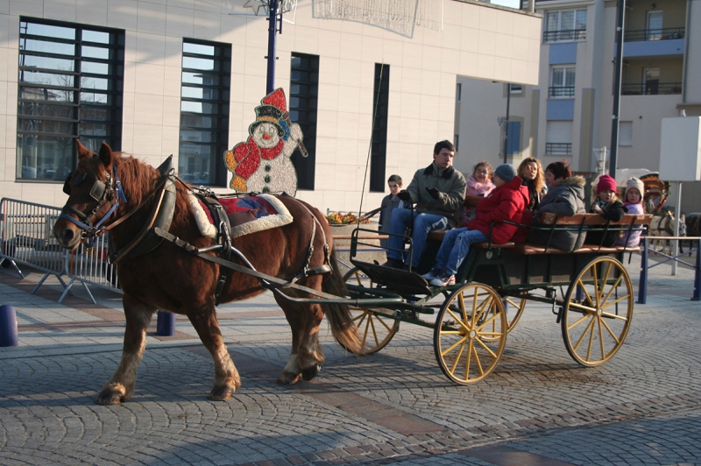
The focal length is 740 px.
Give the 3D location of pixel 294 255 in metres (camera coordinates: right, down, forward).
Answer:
(-0.49, 0.20, 6.53)

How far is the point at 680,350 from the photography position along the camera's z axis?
8766mm

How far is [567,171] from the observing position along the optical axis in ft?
26.1

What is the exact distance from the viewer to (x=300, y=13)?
20.1 meters

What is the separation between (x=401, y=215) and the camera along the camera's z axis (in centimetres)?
758

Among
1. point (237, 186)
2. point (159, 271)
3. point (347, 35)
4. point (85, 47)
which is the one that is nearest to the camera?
point (159, 271)

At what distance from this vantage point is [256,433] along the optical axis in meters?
5.21

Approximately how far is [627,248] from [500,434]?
3668mm

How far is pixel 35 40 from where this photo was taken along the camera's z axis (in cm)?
1673

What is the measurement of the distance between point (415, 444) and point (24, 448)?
2593 millimetres

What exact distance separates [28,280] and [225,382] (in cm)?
778

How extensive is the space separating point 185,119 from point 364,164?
5.30 m

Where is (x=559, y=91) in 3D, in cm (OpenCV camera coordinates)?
(1292, -875, 4562)

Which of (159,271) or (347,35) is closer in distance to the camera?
(159,271)

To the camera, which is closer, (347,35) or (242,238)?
(242,238)

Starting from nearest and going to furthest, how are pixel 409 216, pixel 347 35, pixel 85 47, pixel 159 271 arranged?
pixel 159 271 < pixel 409 216 < pixel 85 47 < pixel 347 35

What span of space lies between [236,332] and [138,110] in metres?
10.5

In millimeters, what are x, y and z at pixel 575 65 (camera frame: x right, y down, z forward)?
(13783, -10290, 45250)

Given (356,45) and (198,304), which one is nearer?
(198,304)

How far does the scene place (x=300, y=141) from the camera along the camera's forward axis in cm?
1240

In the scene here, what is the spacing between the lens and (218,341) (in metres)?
5.87

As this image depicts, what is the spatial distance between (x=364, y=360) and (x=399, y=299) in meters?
1.23

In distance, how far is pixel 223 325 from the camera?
930 centimetres
